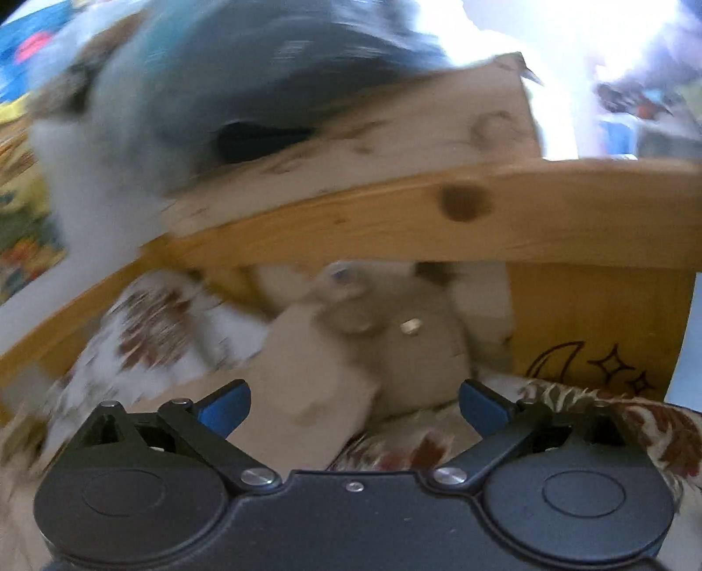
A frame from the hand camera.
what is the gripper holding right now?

nothing, it's empty

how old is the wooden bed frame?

can't tell from the photo

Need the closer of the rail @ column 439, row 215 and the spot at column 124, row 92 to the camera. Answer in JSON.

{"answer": "rail @ column 439, row 215"}

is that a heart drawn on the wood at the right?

no, it's a crescent moon and stars

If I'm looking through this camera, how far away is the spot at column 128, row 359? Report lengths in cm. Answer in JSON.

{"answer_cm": 37.9}

